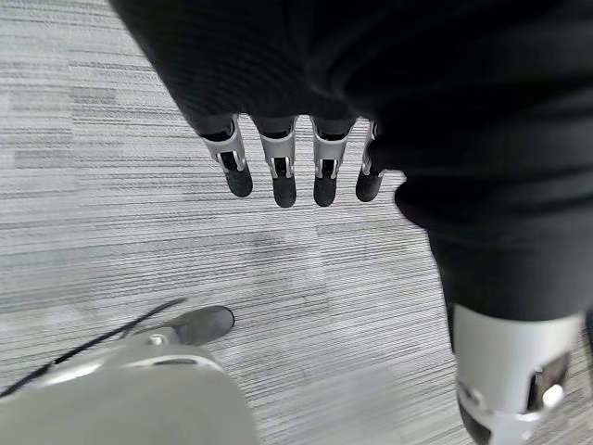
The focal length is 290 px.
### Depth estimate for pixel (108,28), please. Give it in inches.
The depth is 20.2 inches.

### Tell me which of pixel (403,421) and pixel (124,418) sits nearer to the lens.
Pixel (124,418), I think.

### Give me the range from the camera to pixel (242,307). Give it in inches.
About 21.1 inches from the camera.

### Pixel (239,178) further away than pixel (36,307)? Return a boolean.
false

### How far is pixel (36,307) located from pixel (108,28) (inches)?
~19.3 inches

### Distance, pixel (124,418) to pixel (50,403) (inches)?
Just about 1.5 inches.

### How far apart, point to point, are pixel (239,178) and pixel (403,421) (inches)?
About 25.8 inches, straight-line.

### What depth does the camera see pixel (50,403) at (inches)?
Close to 5.9 inches.

